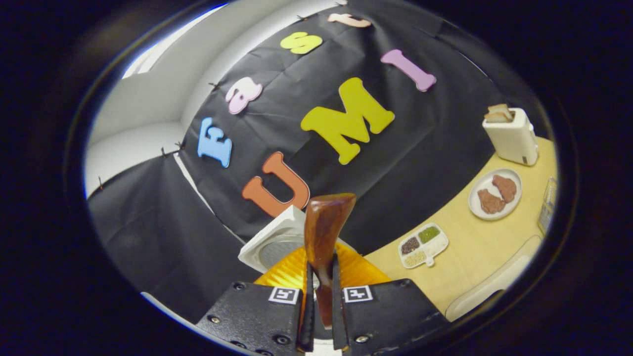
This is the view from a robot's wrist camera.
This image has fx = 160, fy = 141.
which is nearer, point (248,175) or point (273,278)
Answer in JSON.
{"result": "point (273,278)"}
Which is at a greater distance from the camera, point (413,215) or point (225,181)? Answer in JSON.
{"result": "point (225,181)"}
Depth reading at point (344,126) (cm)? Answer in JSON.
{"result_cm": 65.0}
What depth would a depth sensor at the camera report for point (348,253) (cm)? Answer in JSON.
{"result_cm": 11.3}
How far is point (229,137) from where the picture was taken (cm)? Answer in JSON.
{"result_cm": 74.9}
